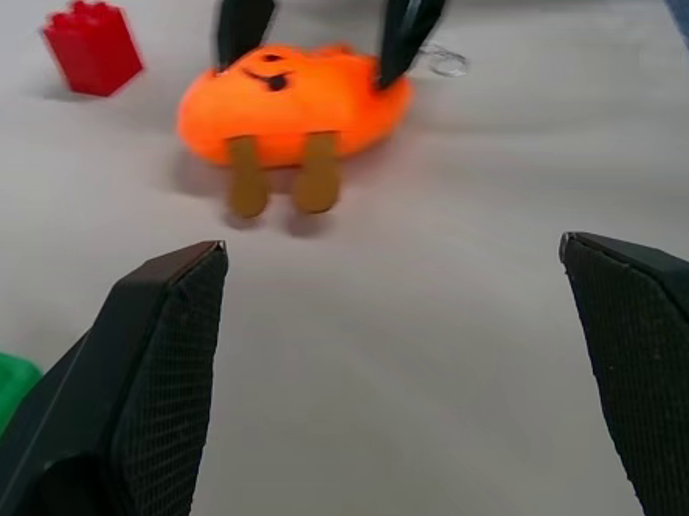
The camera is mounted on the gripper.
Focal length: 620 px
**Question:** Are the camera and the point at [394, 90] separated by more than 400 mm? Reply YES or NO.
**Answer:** NO.

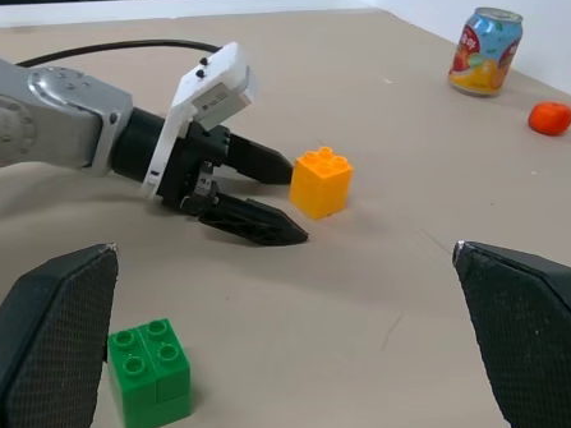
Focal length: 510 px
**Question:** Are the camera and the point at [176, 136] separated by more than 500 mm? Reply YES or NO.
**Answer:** NO.

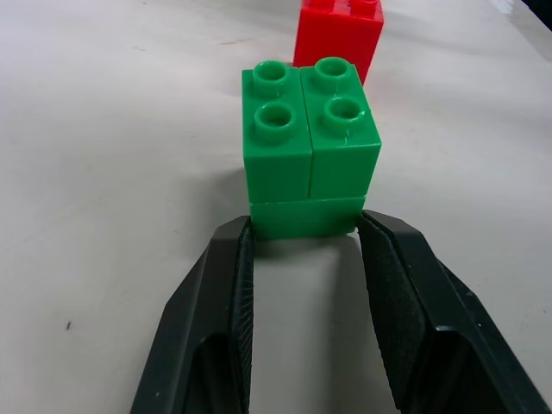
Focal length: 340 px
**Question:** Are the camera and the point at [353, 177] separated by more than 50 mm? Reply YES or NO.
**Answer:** YES.

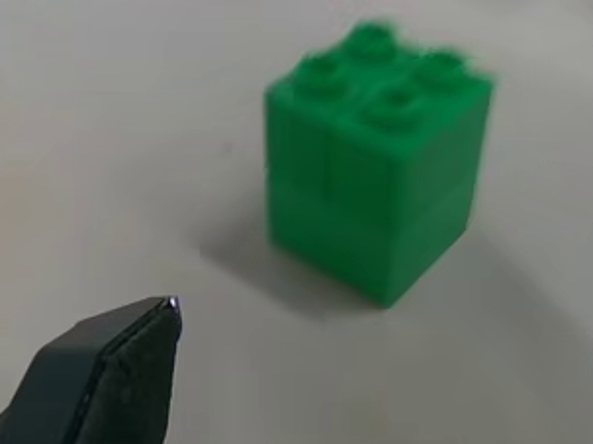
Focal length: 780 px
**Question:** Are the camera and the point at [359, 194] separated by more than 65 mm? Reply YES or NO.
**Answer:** YES.

